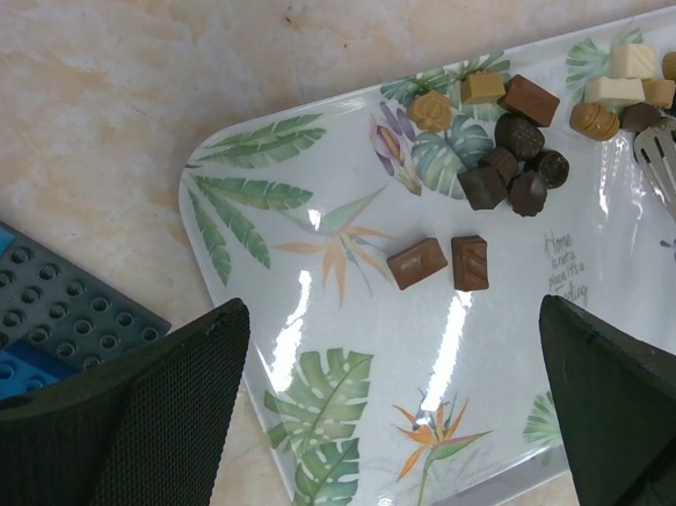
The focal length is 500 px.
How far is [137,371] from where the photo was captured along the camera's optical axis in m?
0.095

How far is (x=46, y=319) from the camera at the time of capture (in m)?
0.301

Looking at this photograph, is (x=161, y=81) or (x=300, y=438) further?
(x=300, y=438)

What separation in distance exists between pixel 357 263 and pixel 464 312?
3.29 inches

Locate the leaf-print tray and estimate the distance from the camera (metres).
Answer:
(276, 187), 0.314 metres

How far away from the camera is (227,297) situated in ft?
1.041

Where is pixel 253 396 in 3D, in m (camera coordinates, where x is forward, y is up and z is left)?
(0.319, -0.089, 0.051)

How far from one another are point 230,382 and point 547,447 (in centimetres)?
32.6

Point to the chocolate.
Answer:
(521,140)

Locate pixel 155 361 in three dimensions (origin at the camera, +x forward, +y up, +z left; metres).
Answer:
(0.099, -0.021, 0.034)

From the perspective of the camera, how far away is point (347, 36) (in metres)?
0.310

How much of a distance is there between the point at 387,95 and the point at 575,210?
0.159m

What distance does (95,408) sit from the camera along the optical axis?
0.077 meters

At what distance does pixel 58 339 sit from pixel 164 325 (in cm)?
5.6

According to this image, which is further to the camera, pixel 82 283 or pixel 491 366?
pixel 491 366

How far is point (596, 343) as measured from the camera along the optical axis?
10.1cm

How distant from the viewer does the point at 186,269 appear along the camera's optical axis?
317 mm

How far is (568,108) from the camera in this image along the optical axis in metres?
0.334

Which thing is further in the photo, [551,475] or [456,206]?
[551,475]
